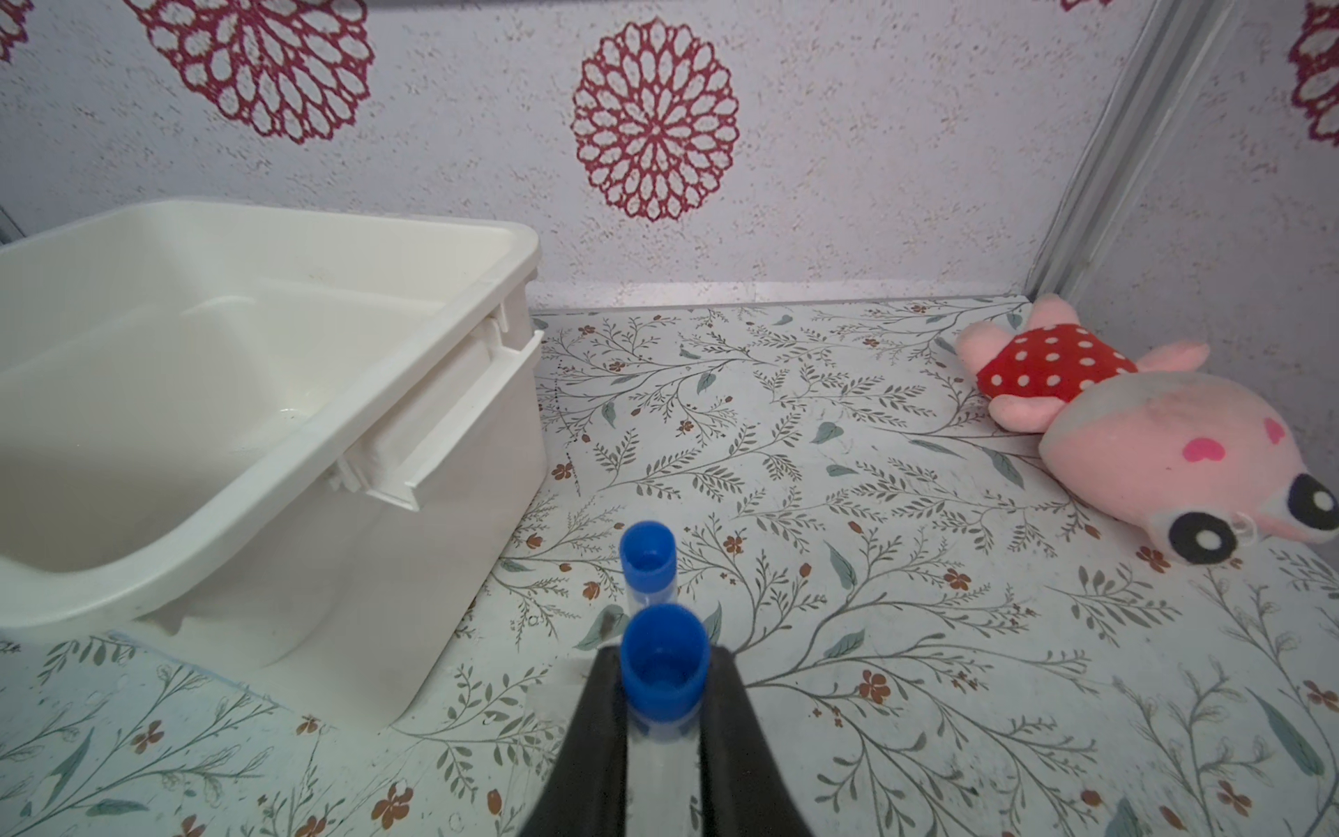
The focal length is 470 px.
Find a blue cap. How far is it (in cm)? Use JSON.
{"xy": [667, 649], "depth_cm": 8.1}
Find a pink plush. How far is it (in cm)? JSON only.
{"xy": [1164, 443], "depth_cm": 26.9}
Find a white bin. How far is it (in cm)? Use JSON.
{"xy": [192, 321], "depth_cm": 35.6}
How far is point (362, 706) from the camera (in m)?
0.217
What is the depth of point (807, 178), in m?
0.506
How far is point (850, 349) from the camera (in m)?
0.470
